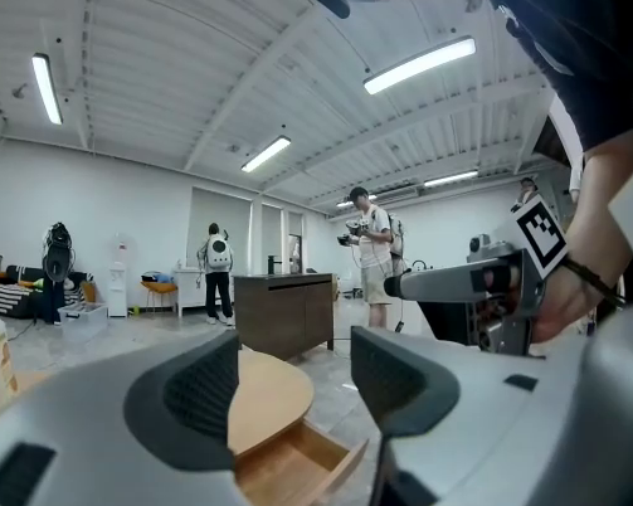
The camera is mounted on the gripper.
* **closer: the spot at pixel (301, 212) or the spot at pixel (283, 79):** The spot at pixel (283, 79)
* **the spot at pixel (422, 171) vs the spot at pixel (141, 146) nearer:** The spot at pixel (141, 146)
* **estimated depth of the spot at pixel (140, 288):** 8.0 feet
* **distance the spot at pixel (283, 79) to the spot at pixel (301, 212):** 12.1 feet
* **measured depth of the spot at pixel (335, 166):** 12.3 feet
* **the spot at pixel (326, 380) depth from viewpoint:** 4.0 feet
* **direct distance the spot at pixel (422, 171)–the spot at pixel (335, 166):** 6.2 feet
